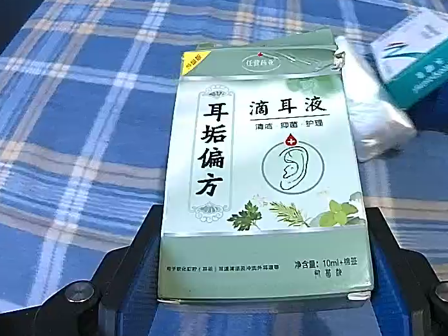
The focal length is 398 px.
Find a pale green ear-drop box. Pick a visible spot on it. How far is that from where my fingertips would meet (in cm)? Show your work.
Where the fingertips would meet: pixel (268, 214), depth ≈ 13.1 cm
Pale green ear-drop box: pixel (262, 159), depth ≈ 11.4 cm
Ahead = object depth - fingertip depth = 11.4 - 13.1 = -1.7 cm
Right of the fingertips ≈ -0.2 cm
Down from the fingertips ≈ -2.1 cm
Total distance = √(ahead² + right² + down²) = √((-1.7)² + (-0.2)² + (-2.1)²) = 2.7 cm
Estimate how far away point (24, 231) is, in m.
0.155
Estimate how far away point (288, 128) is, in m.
0.120
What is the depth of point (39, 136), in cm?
19.5
